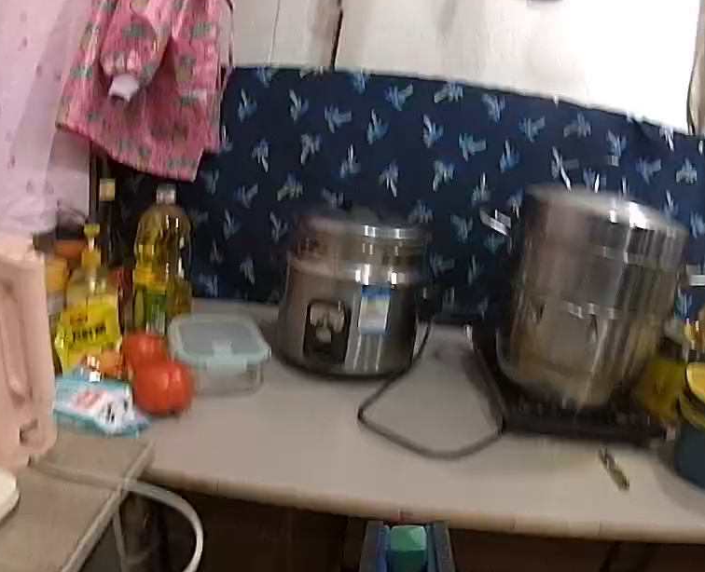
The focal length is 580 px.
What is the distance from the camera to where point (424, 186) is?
113.4 cm

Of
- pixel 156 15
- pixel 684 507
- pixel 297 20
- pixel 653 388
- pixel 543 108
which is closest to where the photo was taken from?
pixel 684 507

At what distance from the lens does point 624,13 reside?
1105 mm

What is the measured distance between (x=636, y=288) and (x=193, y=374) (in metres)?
0.660

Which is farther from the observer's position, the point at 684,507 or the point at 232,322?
the point at 232,322

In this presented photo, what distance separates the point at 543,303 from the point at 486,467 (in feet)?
0.840

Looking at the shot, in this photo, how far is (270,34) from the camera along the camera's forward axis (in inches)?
46.42

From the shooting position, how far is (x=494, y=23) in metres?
1.143

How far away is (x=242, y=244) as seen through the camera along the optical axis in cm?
122.8

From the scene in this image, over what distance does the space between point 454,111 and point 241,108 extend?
42.4 cm

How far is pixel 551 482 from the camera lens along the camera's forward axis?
0.709 meters

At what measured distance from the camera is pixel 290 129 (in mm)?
1127

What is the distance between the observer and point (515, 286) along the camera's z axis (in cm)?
87.1

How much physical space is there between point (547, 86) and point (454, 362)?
64.6cm

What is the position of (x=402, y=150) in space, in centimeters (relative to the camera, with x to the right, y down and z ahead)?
(9.4, -27.1, 111.7)

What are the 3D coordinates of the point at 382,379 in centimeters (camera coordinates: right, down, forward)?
(5.2, 16.0, 97.6)

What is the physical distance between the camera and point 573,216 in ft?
2.546

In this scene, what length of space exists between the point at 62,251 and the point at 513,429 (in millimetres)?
828

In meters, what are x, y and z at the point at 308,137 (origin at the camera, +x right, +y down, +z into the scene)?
(-0.091, -0.300, 1.128)

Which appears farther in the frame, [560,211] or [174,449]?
[560,211]

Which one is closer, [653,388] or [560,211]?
[560,211]

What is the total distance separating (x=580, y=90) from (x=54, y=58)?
1069mm

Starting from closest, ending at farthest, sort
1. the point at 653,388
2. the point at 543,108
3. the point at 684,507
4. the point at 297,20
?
the point at 684,507, the point at 653,388, the point at 543,108, the point at 297,20
